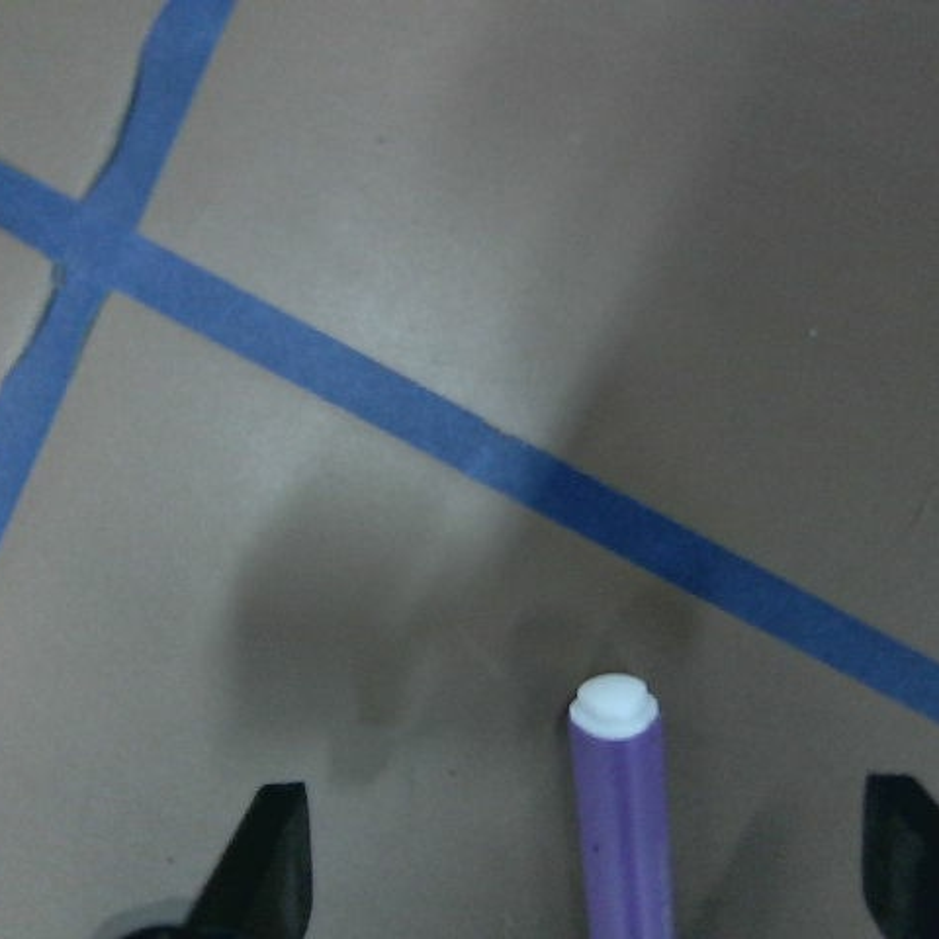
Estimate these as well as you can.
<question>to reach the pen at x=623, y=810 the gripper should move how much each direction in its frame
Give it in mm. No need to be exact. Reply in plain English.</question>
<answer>To get to the pen at x=623, y=810: 7 millimeters to the right, 0 millimeters down and 4 millimeters back.</answer>
